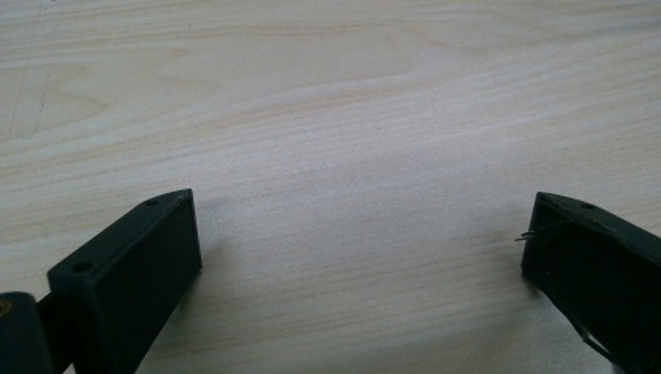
Prompt: Tell me how far into the scene the spot at pixel column 47, row 74 sits, measured from the camera. In millimeters, please. Answer in JSON.
Response: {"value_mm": 138}

Prompt: Which lies at the greater depth: the spot at pixel column 379, row 200 or the spot at pixel column 74, row 72? Answer in JSON.
Response: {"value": "spot at pixel column 74, row 72"}

Prompt: I need to know if the spot at pixel column 351, row 161 is closer than 200 mm to the camera. Answer in JSON.
Response: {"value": true}

Prompt: Estimate depth: the spot at pixel column 441, row 88. In millimeters, please. Answer in JSON.
Response: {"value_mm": 134}

Prompt: Is the camera more than 70 mm away from the spot at pixel column 158, row 41? Answer in JSON.
Response: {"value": true}

